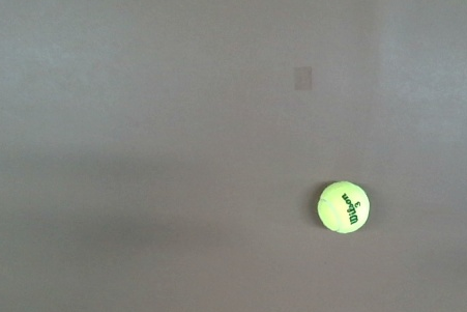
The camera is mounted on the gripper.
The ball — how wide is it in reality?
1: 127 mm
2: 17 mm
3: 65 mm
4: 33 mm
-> 3
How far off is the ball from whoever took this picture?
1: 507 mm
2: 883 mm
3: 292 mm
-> 1
